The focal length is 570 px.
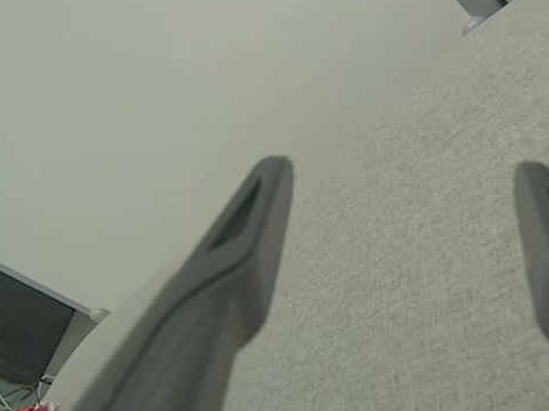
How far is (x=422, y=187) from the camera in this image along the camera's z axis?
292 mm

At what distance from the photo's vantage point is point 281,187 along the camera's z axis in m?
0.101

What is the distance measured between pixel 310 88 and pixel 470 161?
0.529 metres

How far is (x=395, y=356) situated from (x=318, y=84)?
0.578 meters

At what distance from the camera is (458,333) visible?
0.215 metres

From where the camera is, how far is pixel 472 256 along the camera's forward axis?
0.231 meters

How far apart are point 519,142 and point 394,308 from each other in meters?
0.096

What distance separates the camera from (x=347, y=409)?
24.7 cm

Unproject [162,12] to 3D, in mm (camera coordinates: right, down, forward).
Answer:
(-140, -246, 743)

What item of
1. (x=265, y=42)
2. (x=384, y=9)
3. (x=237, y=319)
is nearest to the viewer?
(x=237, y=319)

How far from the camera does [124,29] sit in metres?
0.775

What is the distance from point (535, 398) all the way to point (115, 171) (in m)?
0.875

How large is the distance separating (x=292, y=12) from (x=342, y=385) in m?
0.546

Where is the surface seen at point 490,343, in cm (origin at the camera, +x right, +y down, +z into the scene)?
(7.8, 5.1, 20.0)

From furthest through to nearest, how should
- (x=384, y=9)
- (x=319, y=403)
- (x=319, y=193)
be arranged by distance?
1. (x=384, y=9)
2. (x=319, y=193)
3. (x=319, y=403)

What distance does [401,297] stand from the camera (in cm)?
25.5

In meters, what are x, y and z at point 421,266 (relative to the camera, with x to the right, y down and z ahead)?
(0.067, 0.028, 0.256)

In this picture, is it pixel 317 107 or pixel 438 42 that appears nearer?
pixel 438 42

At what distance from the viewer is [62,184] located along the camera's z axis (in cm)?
102.0

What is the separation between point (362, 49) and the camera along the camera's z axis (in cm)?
71.6

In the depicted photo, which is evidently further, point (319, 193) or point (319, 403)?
point (319, 193)

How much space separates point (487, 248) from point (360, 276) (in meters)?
0.082

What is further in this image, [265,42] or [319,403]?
[265,42]
